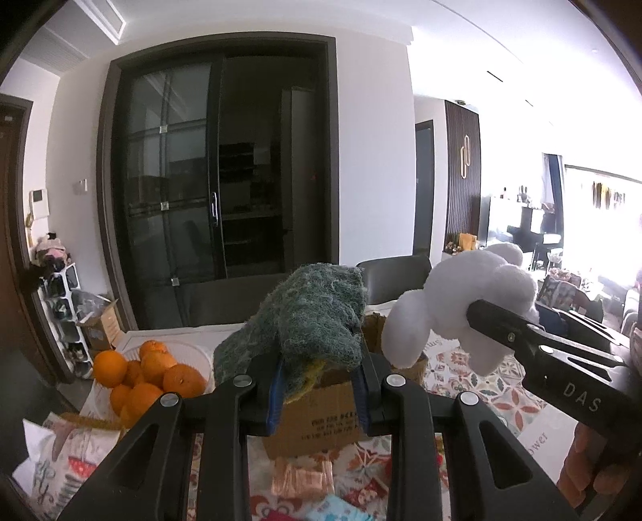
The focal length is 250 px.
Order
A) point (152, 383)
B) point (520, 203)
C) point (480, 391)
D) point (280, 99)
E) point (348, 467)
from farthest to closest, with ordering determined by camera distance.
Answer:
point (520, 203) → point (280, 99) → point (480, 391) → point (152, 383) → point (348, 467)

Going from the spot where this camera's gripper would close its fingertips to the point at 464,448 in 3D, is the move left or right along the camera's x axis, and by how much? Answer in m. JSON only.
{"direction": "right", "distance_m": 0.041}

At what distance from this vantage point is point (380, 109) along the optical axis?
1342 millimetres

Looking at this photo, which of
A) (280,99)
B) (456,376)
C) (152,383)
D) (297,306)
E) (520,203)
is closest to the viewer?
(297,306)

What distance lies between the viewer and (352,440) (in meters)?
0.31

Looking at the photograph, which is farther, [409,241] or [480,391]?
[409,241]

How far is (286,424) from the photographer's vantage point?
25.7cm

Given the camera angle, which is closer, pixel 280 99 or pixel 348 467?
pixel 348 467

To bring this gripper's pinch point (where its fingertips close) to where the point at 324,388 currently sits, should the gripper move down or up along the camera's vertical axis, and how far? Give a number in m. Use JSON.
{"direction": "down", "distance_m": 0.092}

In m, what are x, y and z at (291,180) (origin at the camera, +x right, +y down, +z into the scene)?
(-0.181, -0.627, 1.585)

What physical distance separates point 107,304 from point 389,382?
1.79 meters

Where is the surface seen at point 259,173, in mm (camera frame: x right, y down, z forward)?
(-404, -679, 1558)

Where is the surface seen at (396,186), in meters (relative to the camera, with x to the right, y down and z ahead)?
(0.533, -0.583, 1.547)

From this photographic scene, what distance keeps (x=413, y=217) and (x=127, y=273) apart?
6.740ft

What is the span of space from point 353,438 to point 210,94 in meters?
1.74

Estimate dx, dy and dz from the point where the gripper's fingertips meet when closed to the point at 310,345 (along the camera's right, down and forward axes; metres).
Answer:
(-0.002, -0.010, -0.048)

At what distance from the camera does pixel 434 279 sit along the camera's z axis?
150 mm

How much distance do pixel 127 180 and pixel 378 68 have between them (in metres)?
1.84

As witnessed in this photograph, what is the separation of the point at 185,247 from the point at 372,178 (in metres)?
1.28

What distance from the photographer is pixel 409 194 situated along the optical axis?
159.1cm

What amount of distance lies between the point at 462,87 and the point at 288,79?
222.8cm

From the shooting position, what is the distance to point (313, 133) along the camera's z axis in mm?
1508

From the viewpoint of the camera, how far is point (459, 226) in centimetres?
274.7

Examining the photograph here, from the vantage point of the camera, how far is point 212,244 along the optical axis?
144.5 cm

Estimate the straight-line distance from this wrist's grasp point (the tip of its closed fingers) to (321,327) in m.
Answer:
0.04

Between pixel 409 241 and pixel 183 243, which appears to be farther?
pixel 409 241

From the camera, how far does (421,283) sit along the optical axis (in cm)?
90.3
